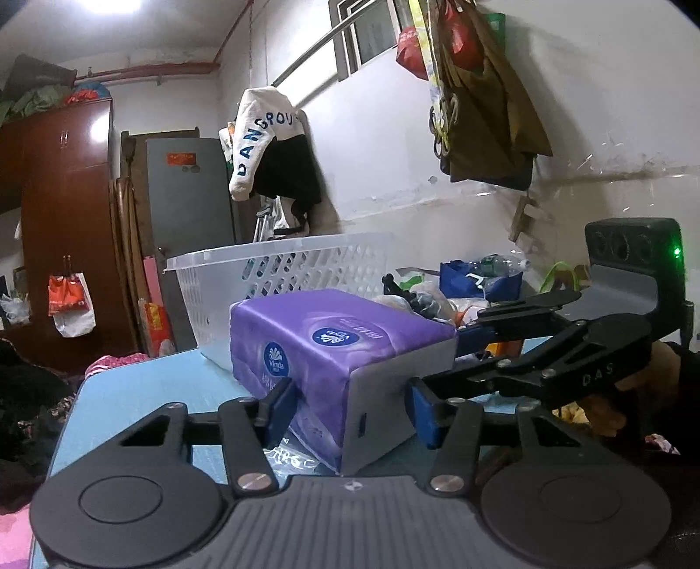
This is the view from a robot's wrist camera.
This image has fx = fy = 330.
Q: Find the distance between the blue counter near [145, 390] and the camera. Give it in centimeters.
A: Approximately 28.9cm.
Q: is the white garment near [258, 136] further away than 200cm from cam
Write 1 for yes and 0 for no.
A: 0
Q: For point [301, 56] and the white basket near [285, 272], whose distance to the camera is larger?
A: Point [301, 56], I'd say.
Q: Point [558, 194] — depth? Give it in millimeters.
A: Looks like 720mm.
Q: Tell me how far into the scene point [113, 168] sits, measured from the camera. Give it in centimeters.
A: The depth is 211.7cm.
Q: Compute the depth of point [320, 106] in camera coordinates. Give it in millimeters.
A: 1433mm or so.
